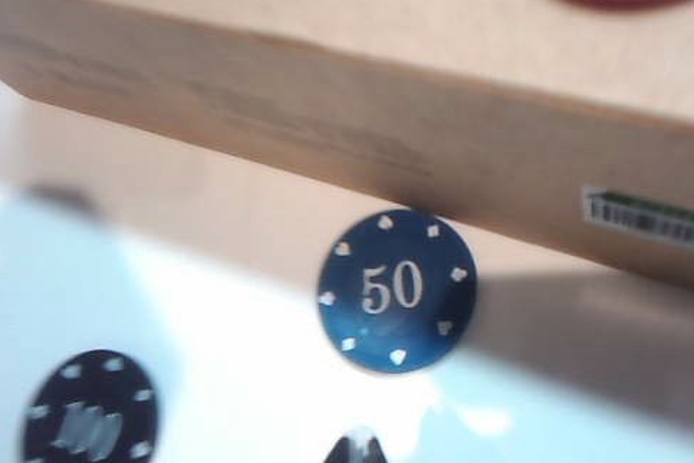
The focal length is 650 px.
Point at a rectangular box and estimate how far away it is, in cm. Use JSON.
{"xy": [444, 86], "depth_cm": 9.7}
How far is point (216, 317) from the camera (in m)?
0.164
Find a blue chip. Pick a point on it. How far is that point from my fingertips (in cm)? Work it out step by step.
Where the fingertips would meet: pixel (358, 439), depth ≈ 9.6 cm
Blue chip: pixel (400, 279), depth ≈ 15.4 cm
Ahead = object depth - fingertip depth = 15.4 - 9.6 = 5.8 cm
Right of the fingertips ≈ 0.4 cm
Down from the fingertips ≈ -1.5 cm
Distance = √(ahead² + right² + down²) = √(5.8² + 0.4² + (-1.5)²) = 6.0 cm
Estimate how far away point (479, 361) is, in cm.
14.4
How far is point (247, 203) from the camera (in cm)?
17.4
